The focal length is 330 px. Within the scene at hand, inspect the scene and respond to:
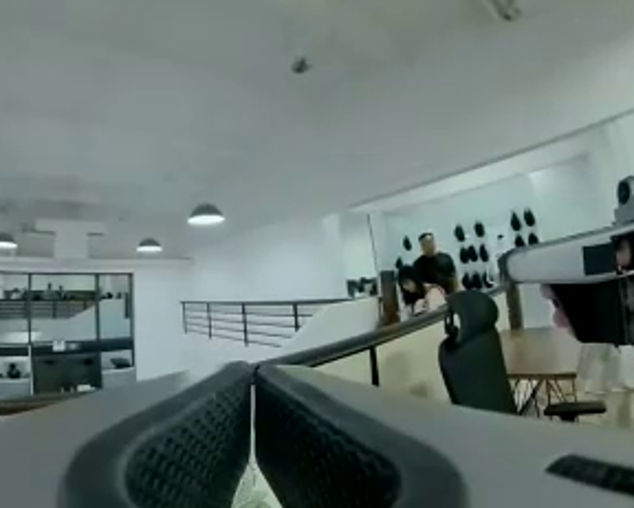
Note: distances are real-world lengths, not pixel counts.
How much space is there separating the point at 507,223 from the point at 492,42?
262.9 centimetres

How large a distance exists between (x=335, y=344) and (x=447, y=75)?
3.194 meters

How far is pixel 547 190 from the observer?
424.2 cm

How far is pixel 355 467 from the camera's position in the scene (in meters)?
0.074

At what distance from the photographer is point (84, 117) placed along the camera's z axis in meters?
3.013

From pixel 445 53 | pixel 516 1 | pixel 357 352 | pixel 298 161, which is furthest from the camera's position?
pixel 298 161

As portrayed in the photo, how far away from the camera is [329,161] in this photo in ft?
13.582

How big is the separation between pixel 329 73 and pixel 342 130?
74.3cm

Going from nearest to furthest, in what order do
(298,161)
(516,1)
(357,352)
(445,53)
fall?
(357,352) < (516,1) < (445,53) < (298,161)

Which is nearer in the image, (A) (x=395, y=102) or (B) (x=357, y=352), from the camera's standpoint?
(B) (x=357, y=352)

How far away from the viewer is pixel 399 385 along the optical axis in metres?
1.349

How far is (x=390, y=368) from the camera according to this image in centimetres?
132.5

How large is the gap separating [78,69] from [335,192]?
3.255m

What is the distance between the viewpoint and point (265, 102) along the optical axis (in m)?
3.696

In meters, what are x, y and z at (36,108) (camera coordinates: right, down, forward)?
(-3.052, -1.548, 2.594)

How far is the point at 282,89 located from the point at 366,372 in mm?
3320

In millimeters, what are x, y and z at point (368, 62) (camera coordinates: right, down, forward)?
(655, -2122, 3400)

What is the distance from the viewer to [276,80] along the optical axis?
3.339 meters

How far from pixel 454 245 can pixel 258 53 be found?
403.3 cm

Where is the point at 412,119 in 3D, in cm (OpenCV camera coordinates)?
(108.3, -142.6, 345.3)

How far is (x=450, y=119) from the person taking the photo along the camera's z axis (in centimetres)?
322.7

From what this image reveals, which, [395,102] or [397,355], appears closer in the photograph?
[397,355]
